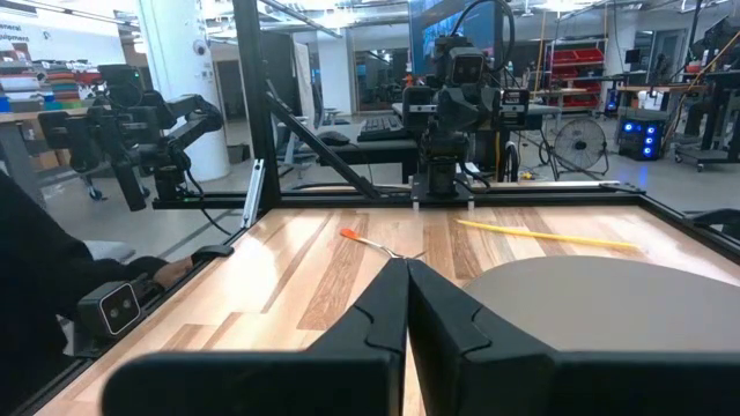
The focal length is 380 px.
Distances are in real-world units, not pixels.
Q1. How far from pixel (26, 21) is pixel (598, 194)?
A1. It's about 4.5 m.

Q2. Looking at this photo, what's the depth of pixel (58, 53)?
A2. 3.4 m or so.

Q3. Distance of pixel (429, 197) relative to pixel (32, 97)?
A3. 3.3 m

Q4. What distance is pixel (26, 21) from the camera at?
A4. That's 3.2 m.

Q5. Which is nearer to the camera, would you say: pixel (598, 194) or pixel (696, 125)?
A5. Pixel (598, 194) is in front.

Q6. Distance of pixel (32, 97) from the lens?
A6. Maybe 2.7 m.

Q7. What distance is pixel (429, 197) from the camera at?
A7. About 0.7 m from the camera.

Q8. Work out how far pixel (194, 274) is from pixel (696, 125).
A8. They're about 5.0 m apart.

